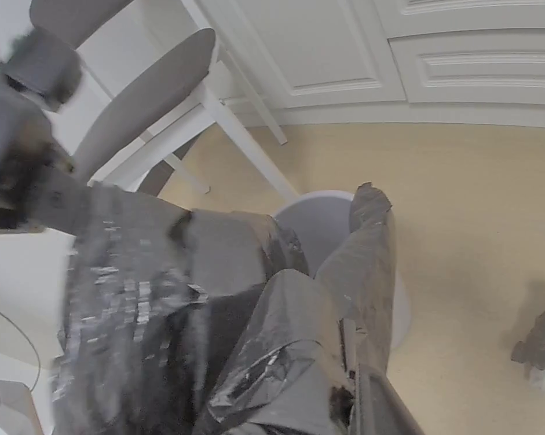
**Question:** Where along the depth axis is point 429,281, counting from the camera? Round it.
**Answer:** Approx. 49 centimeters

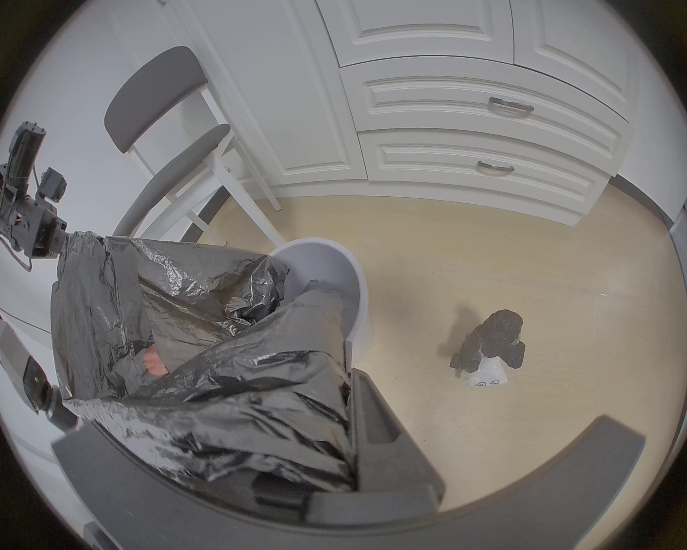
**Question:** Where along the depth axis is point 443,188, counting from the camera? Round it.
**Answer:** Approx. 53 centimeters

